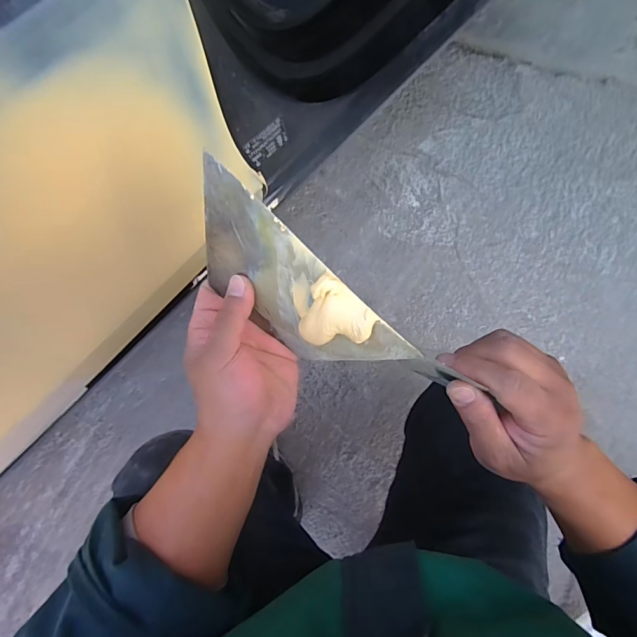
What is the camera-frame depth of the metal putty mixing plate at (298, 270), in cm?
28.0
